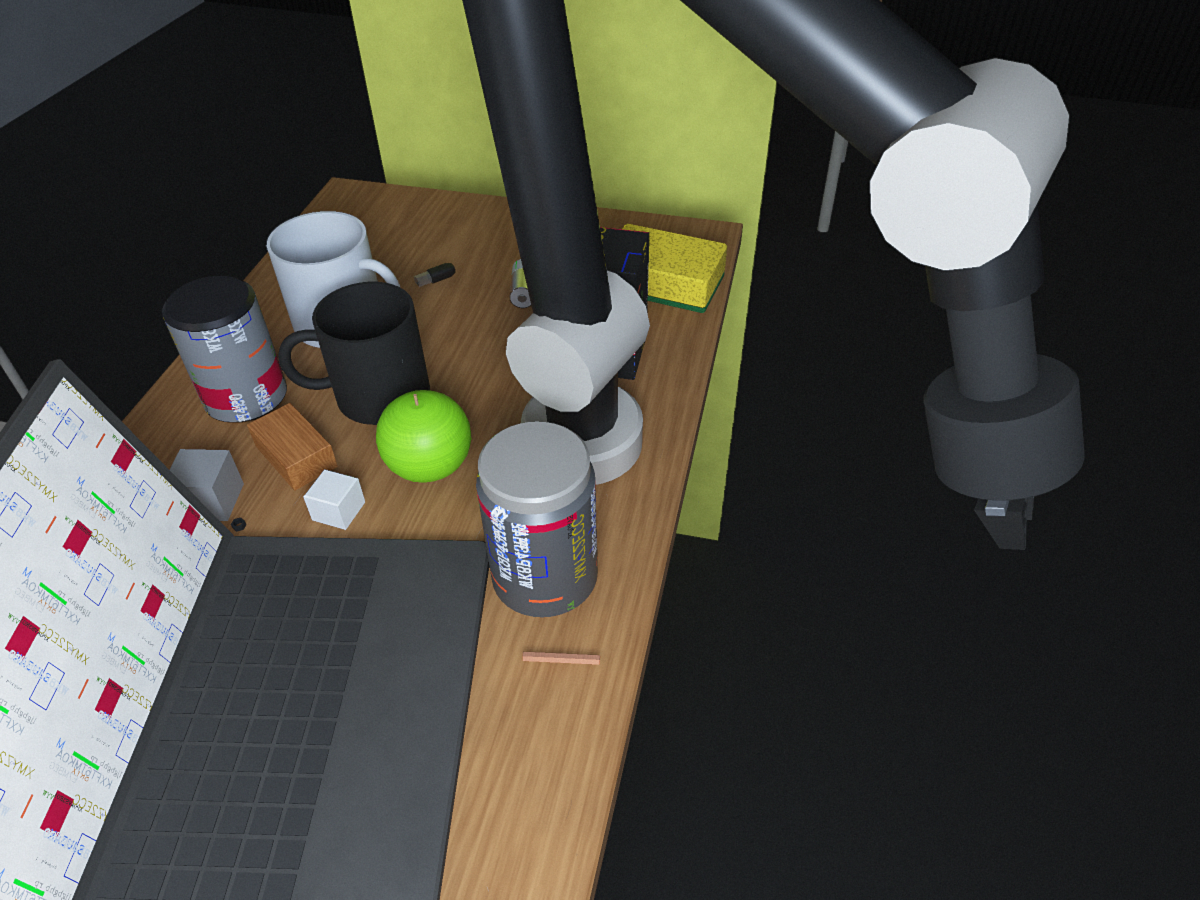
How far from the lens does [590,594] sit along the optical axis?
66.9cm

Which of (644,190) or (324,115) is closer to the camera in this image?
(644,190)

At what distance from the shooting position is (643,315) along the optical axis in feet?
2.274

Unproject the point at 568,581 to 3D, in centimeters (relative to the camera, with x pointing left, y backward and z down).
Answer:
(2.2, -62.7, 9.1)

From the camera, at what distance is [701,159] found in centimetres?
114.1

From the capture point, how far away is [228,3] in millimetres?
3557

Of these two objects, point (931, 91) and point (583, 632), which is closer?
point (931, 91)

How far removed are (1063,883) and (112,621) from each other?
4.110ft

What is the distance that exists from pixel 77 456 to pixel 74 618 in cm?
10.2

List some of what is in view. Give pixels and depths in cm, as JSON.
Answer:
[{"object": "laptop", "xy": [214, 684], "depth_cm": 60.7}]

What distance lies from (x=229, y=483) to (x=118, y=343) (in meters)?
1.611

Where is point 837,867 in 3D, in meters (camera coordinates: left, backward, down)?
(-0.330, -1.258, 0.580)

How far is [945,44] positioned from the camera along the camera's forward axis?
2.903 metres

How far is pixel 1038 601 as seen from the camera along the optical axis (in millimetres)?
1560

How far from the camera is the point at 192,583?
0.645m

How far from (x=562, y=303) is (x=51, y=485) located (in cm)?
34.3

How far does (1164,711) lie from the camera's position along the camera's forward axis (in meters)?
1.414

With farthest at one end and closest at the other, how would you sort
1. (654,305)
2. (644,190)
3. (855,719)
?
(855,719) > (644,190) > (654,305)
